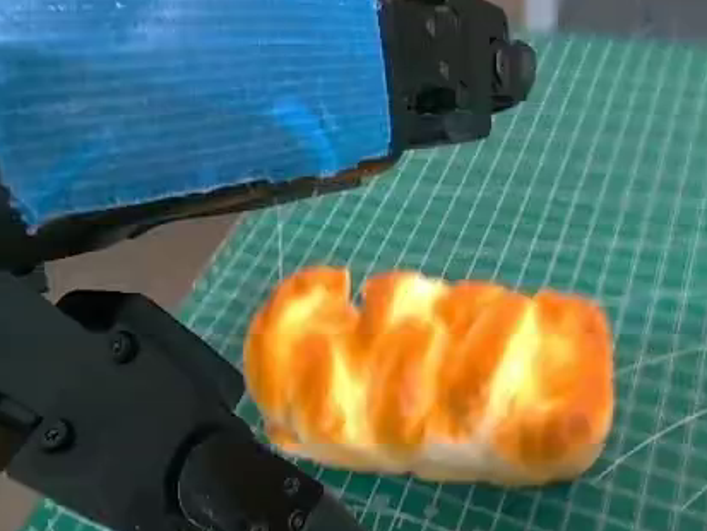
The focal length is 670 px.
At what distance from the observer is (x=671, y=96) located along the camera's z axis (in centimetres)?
29.8

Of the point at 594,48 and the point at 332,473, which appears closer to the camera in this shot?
the point at 332,473

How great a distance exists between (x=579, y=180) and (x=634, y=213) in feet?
0.09

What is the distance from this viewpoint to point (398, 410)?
186mm

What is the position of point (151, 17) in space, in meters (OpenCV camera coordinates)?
(-0.018, -0.023, 0.063)

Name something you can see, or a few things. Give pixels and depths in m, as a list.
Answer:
- long braided bread roll (432, 372): 0.186 m

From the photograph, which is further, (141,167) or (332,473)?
(332,473)

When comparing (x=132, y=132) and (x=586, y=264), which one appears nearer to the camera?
(x=132, y=132)

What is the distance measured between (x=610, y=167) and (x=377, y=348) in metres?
0.15

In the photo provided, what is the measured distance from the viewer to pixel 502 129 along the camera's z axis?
1.005ft

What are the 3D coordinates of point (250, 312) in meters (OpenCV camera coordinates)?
(-0.040, 0.019, 0.268)

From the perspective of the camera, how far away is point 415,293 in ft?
0.68

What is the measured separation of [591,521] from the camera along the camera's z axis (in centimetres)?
19.1

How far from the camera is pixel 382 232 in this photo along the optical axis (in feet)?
0.92

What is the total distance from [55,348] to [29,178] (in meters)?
0.03

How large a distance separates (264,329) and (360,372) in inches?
1.35

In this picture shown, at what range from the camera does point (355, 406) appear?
19.0 centimetres

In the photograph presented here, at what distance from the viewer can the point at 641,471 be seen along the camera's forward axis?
0.646ft
